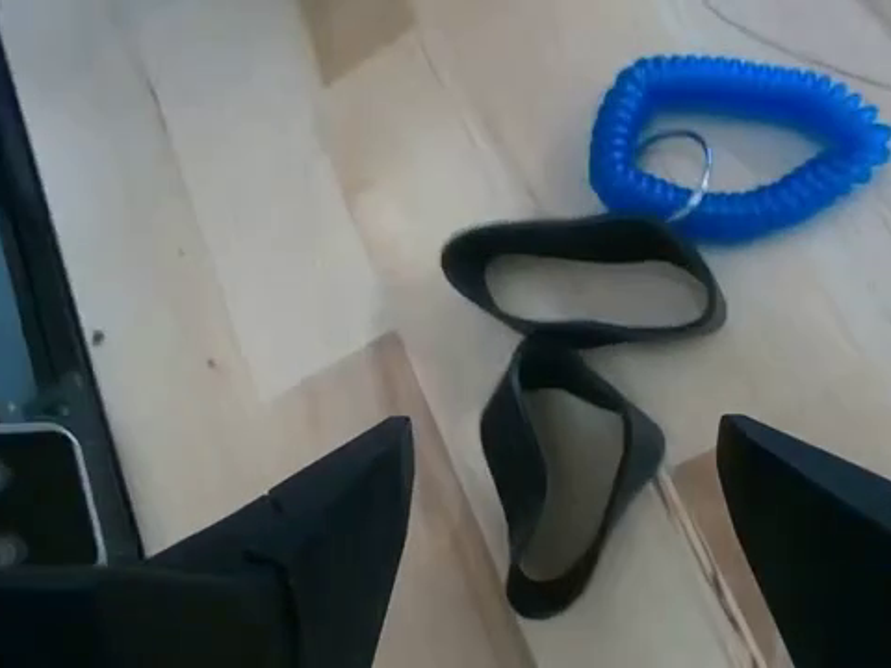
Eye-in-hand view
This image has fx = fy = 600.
Measured at the fingertips, my distance to the blue coil at (671,84) is 7.7 cm.
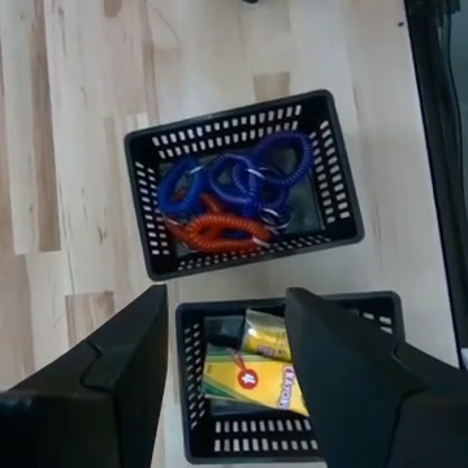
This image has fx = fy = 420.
Measured at the fingertips, my distance to the yellow oblong packet at (248,377) is 22.7 cm.
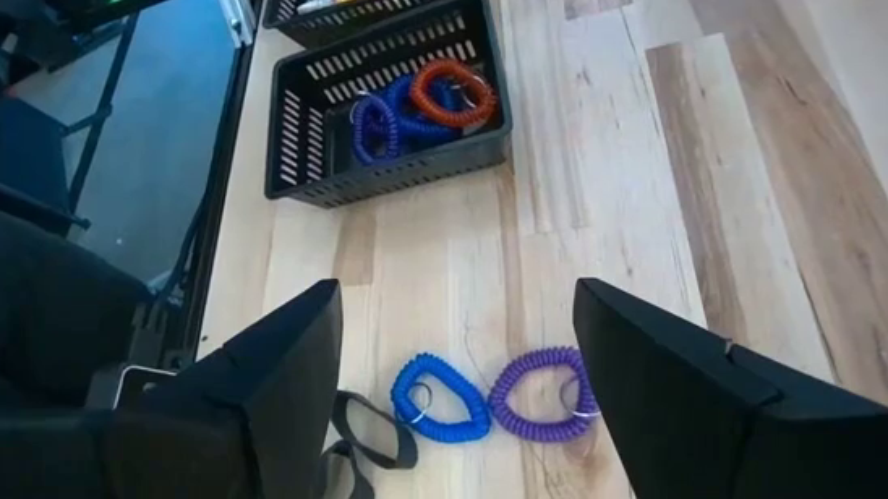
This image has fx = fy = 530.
Measured at the fingertips, my distance to the orange coil at (443,68) is 26.9 cm.
